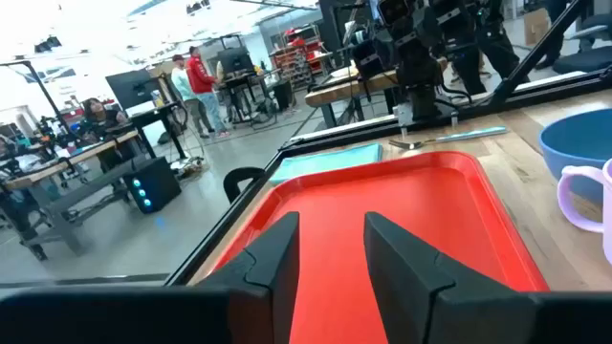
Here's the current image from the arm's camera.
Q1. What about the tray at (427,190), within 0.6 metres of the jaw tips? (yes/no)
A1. Yes.

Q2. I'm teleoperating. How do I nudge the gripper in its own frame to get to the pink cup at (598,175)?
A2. Right: 0.230 metres / down: 0.032 metres / forward: 0.143 metres.

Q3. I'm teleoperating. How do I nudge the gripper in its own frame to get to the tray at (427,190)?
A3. Right: 0.165 metres / down: 0.121 metres / forward: 0.323 metres.

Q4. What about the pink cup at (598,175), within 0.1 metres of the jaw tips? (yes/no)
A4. No.

